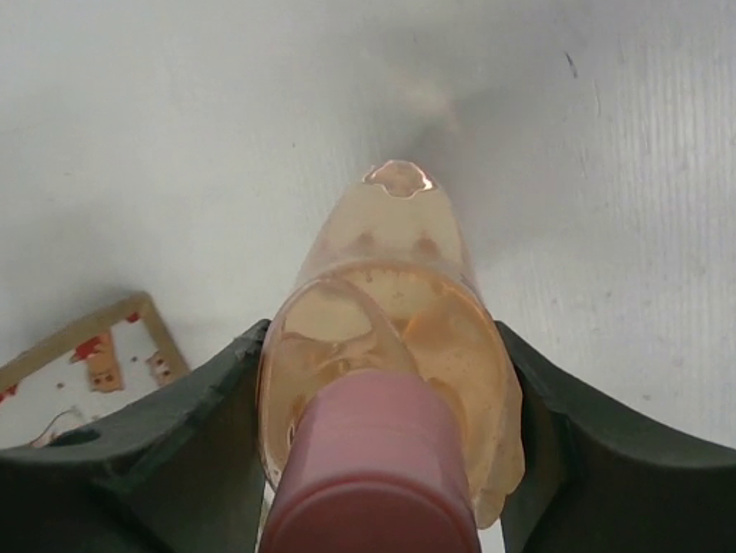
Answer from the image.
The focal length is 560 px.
How much distance separates the camera from the spot at pixel (129,59)? In m, please. Answer: 0.326
I want to know how far the spot at pixel (205,415) is from the spot at pixel (205,129). In m, please. Answer: 0.270
Tell me the distance from the viewpoint to the spot at pixel (205,129). In m, please. Answer: 0.325
Is the separation between the spot at pixel (545,542) and the camera under 0.06 m? Answer yes or no. Answer: No.
If I'm looking through this camera, how far away is the spot at pixel (205,415)? In m, please. Answer: 0.086
distance camera the spot at pixel (382,328)
In m, please. Answer: 0.113
